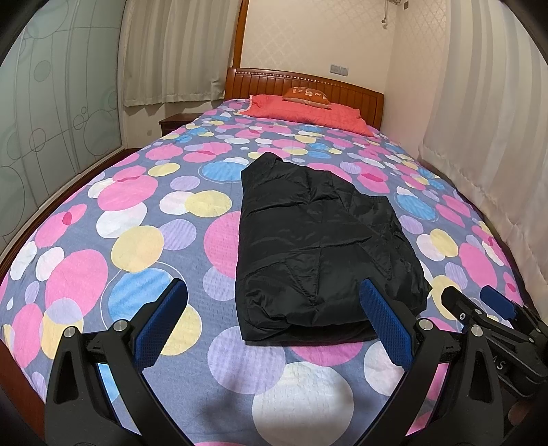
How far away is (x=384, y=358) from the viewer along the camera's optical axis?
206mm

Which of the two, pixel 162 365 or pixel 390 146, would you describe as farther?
pixel 390 146

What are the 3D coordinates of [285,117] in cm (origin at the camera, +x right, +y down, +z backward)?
(7.7, -71.2, -132.4)

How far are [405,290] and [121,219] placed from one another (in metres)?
0.490

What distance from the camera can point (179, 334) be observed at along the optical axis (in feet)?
0.689

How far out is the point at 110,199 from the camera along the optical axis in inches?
15.30

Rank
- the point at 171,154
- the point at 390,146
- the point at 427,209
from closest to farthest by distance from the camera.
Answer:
the point at 427,209
the point at 171,154
the point at 390,146

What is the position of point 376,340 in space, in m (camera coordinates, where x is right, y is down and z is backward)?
(0.140, 0.163, -0.232)

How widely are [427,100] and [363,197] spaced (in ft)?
3.986

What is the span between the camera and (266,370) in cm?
19.0

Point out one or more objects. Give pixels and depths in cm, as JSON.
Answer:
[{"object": "dotted bedspread", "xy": [136, 213], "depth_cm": 37.1}]

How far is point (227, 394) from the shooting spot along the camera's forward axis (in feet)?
0.529

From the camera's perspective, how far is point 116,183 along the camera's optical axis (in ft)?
1.475

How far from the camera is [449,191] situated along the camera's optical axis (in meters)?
0.713

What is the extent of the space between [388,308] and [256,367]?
18.2 centimetres

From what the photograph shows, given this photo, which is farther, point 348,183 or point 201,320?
point 348,183

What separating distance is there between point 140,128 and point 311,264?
2.523m

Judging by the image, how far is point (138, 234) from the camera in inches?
12.83
